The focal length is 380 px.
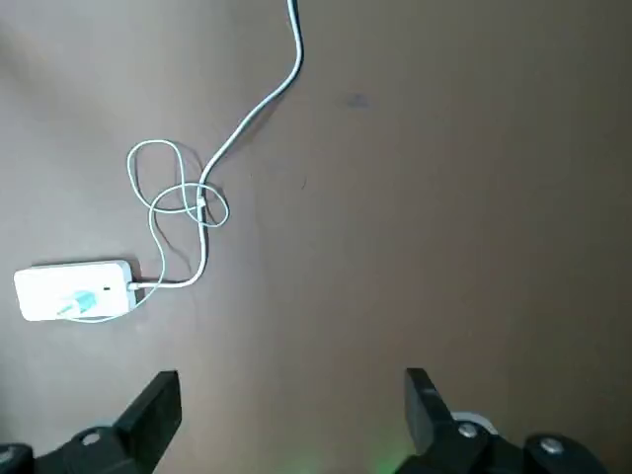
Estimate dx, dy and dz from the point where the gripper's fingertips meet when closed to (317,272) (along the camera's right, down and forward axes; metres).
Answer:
(0.009, 0.001, 0.482)

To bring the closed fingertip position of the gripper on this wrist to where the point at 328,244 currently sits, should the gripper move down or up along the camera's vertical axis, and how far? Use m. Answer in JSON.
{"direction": "up", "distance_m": 0.045}

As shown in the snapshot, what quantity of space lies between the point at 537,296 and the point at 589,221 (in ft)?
0.476

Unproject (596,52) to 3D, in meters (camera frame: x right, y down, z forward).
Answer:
(0.418, -0.278, 0.568)

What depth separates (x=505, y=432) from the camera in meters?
0.682

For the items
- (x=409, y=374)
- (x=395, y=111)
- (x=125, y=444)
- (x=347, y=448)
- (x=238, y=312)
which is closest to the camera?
(x=125, y=444)

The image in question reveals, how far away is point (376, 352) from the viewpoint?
0.661 meters

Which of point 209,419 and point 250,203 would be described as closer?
point 250,203

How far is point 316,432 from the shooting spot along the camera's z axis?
0.691 meters

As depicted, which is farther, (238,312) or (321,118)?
(238,312)

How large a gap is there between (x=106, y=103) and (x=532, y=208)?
697 mm

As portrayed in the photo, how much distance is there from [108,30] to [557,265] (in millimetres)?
801

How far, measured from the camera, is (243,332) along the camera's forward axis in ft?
2.163

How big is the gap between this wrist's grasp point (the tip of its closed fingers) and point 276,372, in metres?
0.550

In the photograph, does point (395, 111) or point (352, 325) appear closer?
point (395, 111)

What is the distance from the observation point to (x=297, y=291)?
644mm

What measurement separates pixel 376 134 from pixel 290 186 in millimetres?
157

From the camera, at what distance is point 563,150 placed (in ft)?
1.948

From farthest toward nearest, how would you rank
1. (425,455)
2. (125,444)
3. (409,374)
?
(409,374) → (125,444) → (425,455)

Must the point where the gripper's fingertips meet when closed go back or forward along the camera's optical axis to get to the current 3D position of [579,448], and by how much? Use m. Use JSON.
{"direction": "back", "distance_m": 0.067}

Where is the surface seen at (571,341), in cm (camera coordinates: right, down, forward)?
(43.5, 17.6, 64.9)

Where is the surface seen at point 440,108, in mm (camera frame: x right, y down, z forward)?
(190, -201, 586)

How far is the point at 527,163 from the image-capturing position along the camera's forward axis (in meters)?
0.598

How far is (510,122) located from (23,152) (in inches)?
30.45

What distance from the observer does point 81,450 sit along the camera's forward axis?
3.62 inches

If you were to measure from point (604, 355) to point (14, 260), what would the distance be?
1.022m

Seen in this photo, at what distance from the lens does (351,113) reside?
1.937 ft
